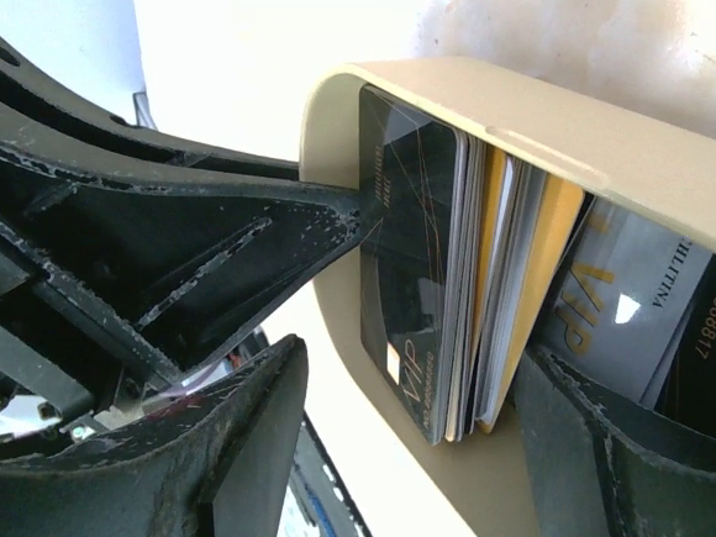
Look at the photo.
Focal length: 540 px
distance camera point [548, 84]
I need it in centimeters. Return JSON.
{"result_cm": 11.6}
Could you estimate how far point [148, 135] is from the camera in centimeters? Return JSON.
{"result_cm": 17.2}
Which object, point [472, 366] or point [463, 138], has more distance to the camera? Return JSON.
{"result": "point [472, 366]"}
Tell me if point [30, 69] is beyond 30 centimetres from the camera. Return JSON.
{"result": false}
